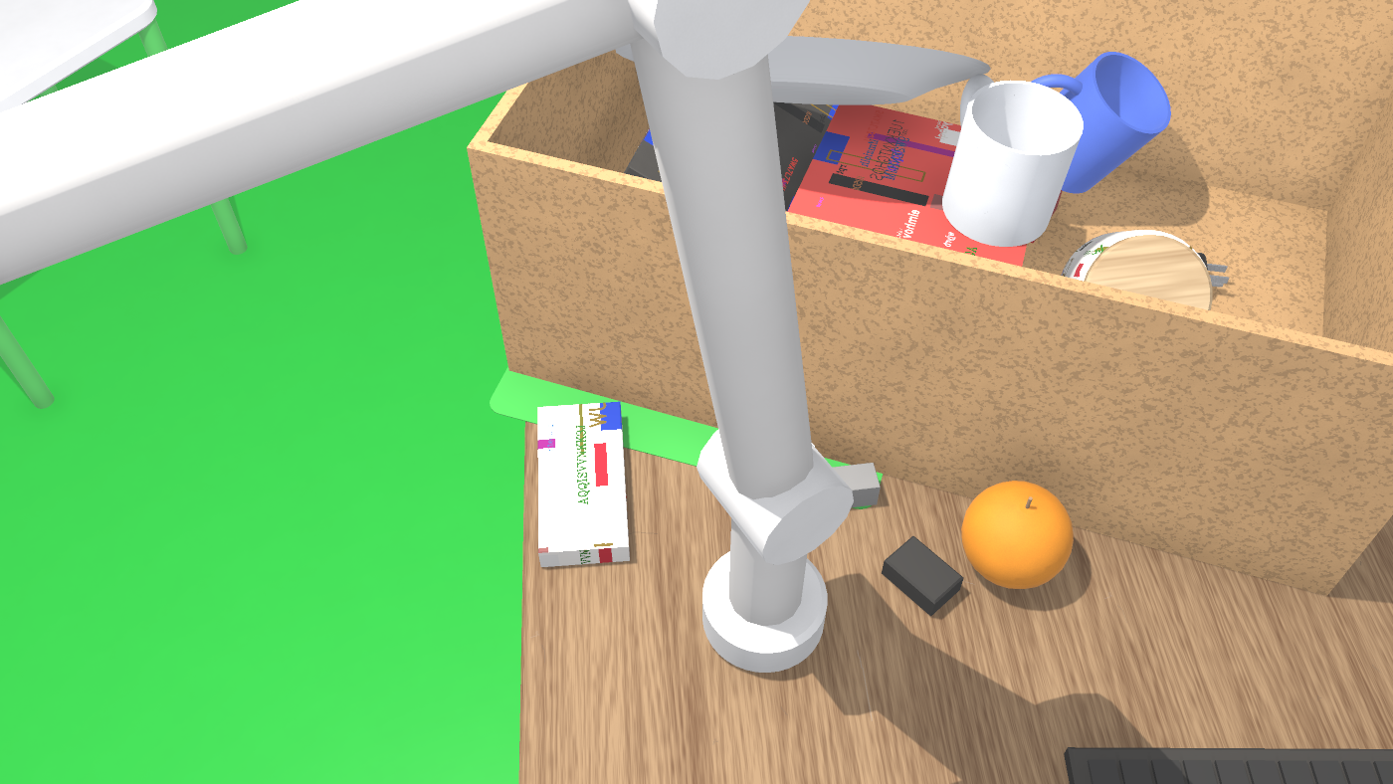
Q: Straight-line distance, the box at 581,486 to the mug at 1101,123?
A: roughly 47.9 cm
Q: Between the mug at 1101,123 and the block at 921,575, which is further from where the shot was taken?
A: the mug
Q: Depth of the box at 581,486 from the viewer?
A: roughly 84.9 cm
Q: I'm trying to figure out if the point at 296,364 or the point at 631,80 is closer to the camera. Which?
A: the point at 631,80
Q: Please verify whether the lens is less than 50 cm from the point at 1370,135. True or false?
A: false
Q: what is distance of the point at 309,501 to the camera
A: roughly 167.6 cm
